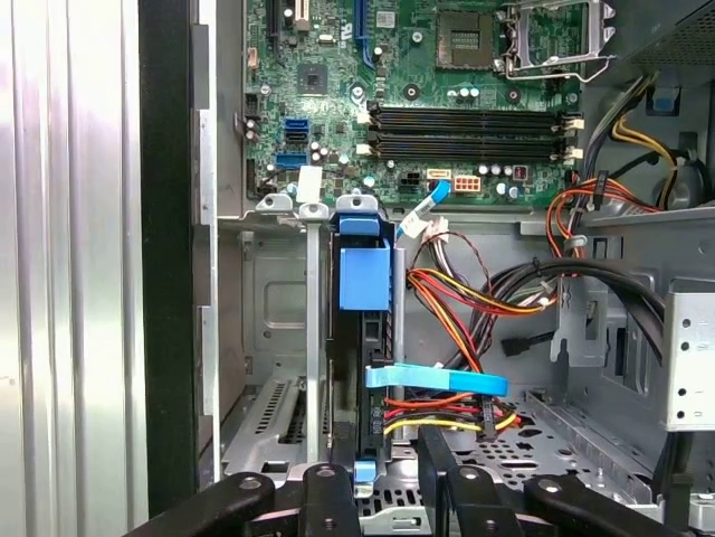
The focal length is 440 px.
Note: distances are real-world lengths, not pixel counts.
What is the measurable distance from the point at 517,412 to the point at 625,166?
0.671ft

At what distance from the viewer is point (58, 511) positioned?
349 mm

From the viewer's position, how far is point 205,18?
168 millimetres

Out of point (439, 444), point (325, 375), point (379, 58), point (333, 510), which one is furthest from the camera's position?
point (379, 58)

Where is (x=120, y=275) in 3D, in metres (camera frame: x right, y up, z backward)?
(-0.185, -0.001, -0.341)

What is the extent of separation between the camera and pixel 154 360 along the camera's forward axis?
16.9 centimetres

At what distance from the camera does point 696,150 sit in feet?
1.110

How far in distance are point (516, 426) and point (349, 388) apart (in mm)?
159

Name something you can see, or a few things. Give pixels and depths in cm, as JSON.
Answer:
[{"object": "disk", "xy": [363, 337], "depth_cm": 19.1}]

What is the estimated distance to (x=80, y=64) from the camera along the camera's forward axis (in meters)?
0.330

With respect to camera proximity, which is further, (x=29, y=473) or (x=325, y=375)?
(x=29, y=473)

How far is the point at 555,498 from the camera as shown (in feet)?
0.326

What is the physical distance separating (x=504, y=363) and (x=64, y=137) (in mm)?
384

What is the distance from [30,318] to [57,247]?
0.194 ft

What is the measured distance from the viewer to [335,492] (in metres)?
0.098

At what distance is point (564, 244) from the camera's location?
31.5 centimetres

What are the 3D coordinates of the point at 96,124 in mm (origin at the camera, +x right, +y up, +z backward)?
(-199, 114, -334)

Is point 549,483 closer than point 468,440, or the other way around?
point 549,483
